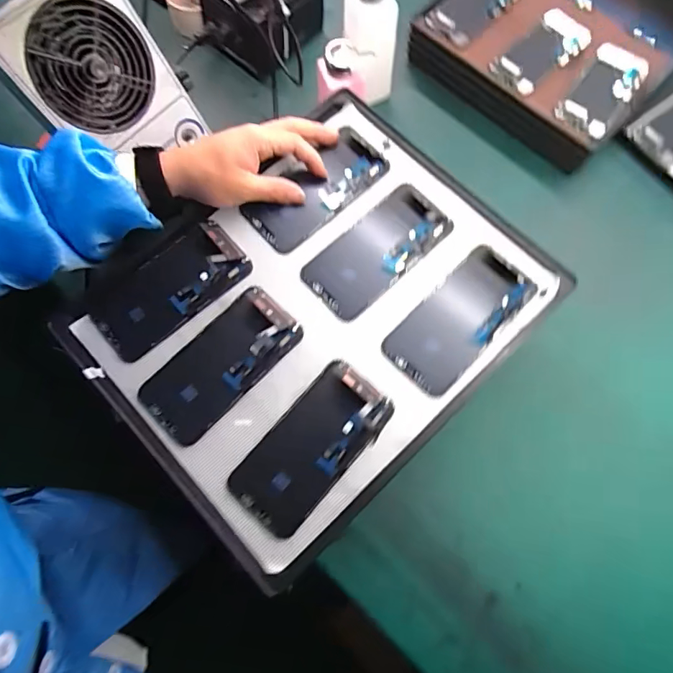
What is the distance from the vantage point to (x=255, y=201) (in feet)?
1.479

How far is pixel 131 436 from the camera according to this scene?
0.722m

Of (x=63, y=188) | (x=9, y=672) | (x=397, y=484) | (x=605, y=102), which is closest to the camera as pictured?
(x=9, y=672)

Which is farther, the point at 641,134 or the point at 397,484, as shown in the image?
the point at 641,134

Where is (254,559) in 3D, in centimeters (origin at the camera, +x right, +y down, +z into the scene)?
(-6.5, 17.7, 37.1)

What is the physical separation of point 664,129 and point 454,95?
0.290m

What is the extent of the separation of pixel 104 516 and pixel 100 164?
0.479m

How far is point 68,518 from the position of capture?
0.580m

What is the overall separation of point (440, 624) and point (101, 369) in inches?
16.88

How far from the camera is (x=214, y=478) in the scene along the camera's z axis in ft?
1.296

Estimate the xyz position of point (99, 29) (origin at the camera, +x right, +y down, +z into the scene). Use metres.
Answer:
(-0.239, -0.310, 0.474)

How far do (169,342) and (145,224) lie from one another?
0.111 meters

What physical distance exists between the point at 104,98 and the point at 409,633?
0.651 m

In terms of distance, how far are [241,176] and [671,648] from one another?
0.663m

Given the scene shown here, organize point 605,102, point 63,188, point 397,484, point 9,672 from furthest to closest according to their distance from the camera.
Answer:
1. point 605,102
2. point 397,484
3. point 63,188
4. point 9,672

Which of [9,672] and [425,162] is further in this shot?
[425,162]

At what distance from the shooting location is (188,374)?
42.4 cm

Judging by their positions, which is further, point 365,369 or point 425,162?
point 425,162

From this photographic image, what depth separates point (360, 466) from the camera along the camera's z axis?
1.305 feet

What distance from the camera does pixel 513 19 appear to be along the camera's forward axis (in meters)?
0.670

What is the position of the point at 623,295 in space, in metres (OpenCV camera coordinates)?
(0.367, -0.052, 0.601)

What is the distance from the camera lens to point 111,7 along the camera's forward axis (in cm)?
46.3

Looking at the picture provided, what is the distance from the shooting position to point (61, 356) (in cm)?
70.6
